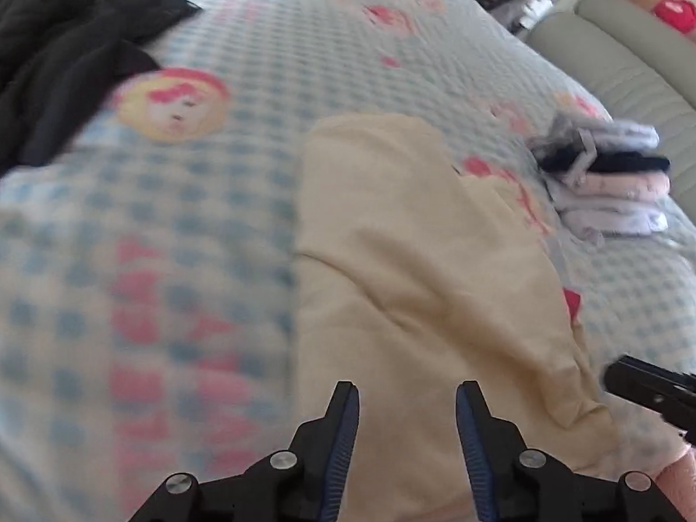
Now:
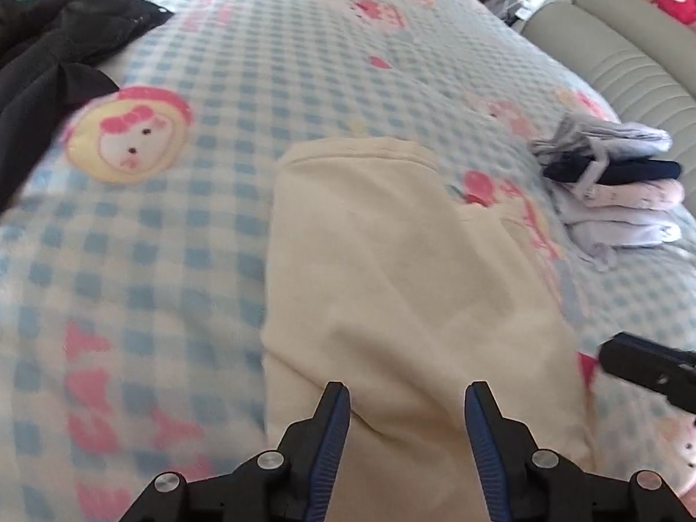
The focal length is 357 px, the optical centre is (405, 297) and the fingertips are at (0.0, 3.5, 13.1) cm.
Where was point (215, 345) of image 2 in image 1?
[252, 263]
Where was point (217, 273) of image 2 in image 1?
[255, 211]
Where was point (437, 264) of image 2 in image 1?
[441, 210]
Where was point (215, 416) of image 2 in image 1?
[250, 319]
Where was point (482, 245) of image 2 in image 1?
[478, 200]
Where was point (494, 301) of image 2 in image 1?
[487, 237]
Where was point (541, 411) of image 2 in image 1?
[526, 320]
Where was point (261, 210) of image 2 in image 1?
[290, 168]
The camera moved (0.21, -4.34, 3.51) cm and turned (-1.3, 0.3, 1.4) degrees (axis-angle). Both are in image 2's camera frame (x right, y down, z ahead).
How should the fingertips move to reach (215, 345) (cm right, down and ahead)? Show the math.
Match in image 1: (252, 263)
Lens distortion: too large to triangulate
Depth by eye ≈ 15.1 cm
Right of the camera ≈ -9.0 cm
Down from the camera ≈ 2.3 cm
From the fingertips = (right, down, depth) − fingertips = (-9.0, 2.3, 15.1) − (0.0, 3.5, 13.1) = (-9.0, -1.2, 2.0) cm
Would the fingertips close on that exact spot? no
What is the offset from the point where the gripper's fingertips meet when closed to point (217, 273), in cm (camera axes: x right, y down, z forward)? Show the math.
Match in image 1: (255, 211)
Lens distortion: too large to triangulate
Depth by eye ≈ 16.9 cm
Right of the camera ≈ -9.9 cm
Down from the camera ≈ -1.2 cm
From the fingertips = (right, down, depth) − fingertips = (-9.9, -1.2, 16.9) − (0.0, 3.5, 13.1) = (-9.9, -4.7, 3.8) cm
Would the fingertips close on that exact spot? no
